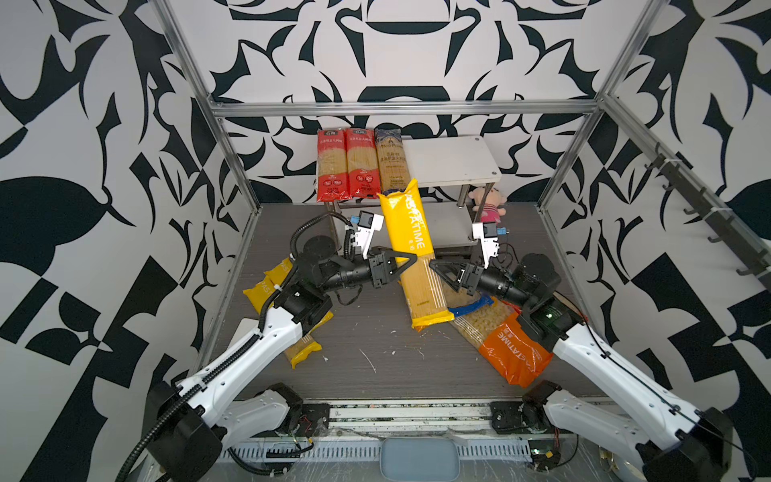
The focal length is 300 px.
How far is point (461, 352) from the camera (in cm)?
86.6
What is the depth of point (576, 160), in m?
1.089
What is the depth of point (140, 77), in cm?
70.1
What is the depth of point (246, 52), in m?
0.846
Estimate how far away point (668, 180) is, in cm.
70.0
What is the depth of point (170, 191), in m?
0.802
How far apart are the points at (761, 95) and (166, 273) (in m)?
1.328
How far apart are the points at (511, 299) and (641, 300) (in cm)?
45.3
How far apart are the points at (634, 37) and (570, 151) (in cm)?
35.4
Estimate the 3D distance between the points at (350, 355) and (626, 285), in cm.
80.3
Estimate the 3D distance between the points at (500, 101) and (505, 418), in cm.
90.9
